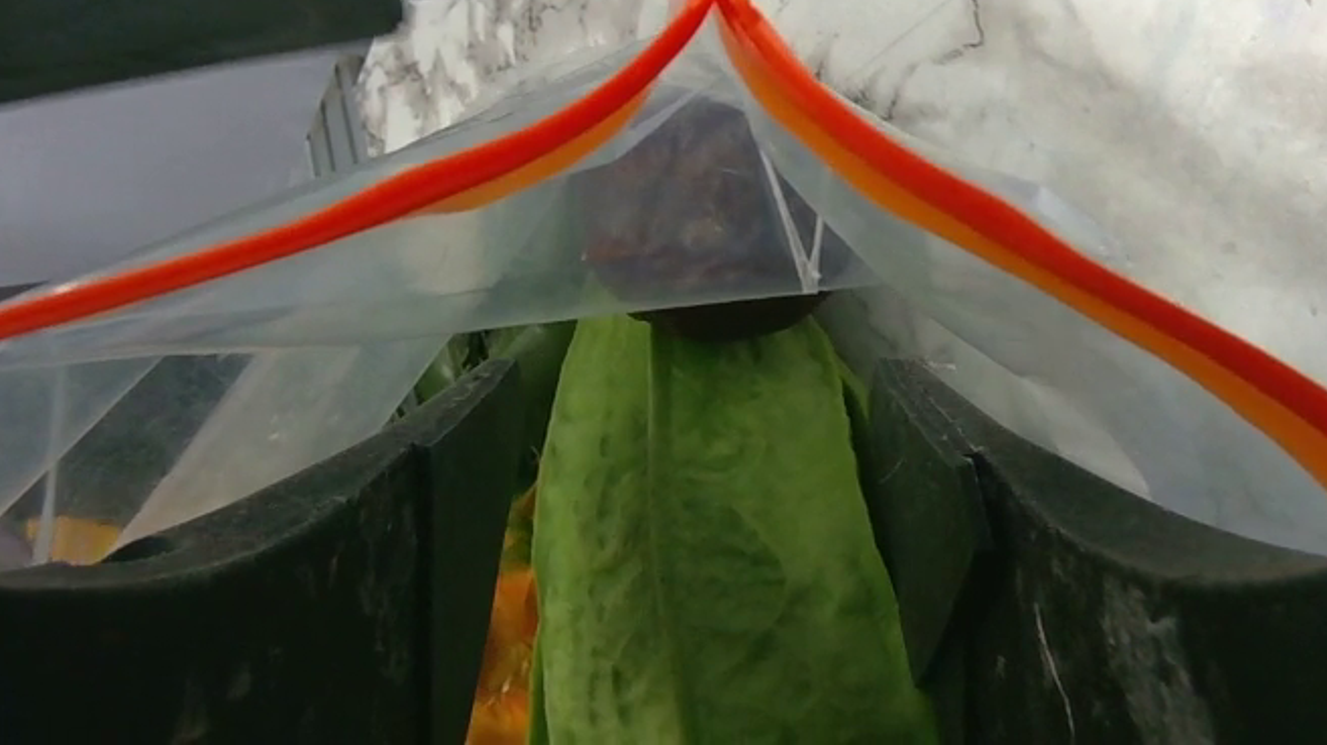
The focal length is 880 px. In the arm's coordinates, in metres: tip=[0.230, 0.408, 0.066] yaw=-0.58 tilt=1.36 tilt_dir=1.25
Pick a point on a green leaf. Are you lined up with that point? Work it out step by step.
Green leaf: pixel (703, 582)
Going straight down, the gripper lands at: (708, 376)
Offset right in the picture ≈ 0.007 m
Offset up in the picture ≈ -0.033 m
Picture right, in the arm's axes = (cos(yaw), sin(yaw)) = (cos(-0.58), sin(-0.58)) = (0.836, -0.548)
Picture up, in the arm's axes = (-sin(yaw), cos(yaw)) = (0.548, 0.836)
Move = offset right × picture right + offset up × picture up = 0.007 × (0.836, -0.548) + (-0.033) × (0.548, 0.836) = (-0.012, -0.031) m
Target = tip + move = (0.230, 0.408) + (-0.012, -0.031) = (0.218, 0.377) m
Distance to move = √((-0.012)² + (-0.031)²) = 0.033 m
Lined up (within 0.02 m)? 0.033 ≥ 0.02, so no
